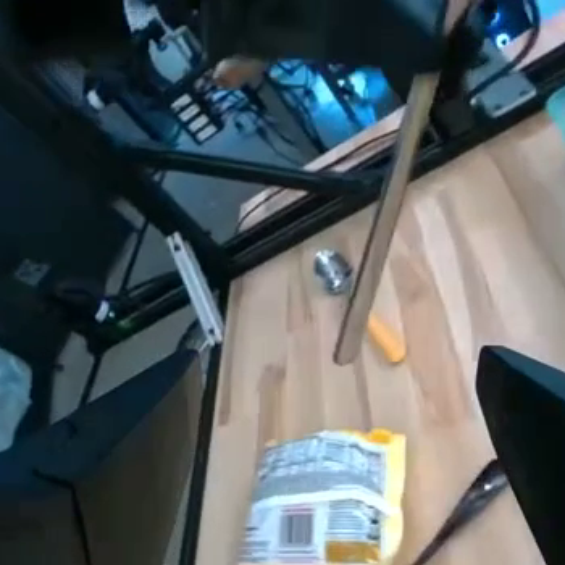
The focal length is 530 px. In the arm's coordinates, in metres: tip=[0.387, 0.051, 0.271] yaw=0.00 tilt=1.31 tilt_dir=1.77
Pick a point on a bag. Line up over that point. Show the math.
Bag: at (320, 501)
Where the gripper would land: below the picture
Error right in the picture ~ -0.164 m
Error up in the picture ~ 0.122 m
Picture right, in the arm's axes = (cos(yaw), sin(yaw)) = (cos(0.00), sin(0.00)) = (1.000, 0.000)
Picture up, in the arm's axes = (-sin(yaw), cos(yaw)) = (0.000, 1.000)
Move = error right * picture right + error up * picture up = -0.164 * (1.000, 0.000) + 0.122 * (0.000, 1.000) = (-0.164, 0.122) m
Target = tip + move = (0.387, 0.051) + (-0.164, 0.122) = (0.223, 0.173) m
Distance to move = sqrt((-0.164)**2 + 0.122**2) = 0.204 m
Lined up already (within 0.02 m)? 0.204 >= 0.02, so no
